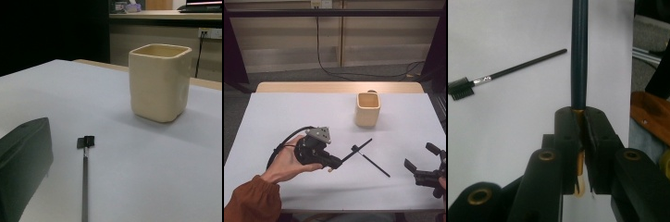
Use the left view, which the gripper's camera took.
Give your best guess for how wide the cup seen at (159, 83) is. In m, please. 0.097 m
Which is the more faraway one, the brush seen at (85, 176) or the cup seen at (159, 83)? the cup
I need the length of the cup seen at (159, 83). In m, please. 0.139 m
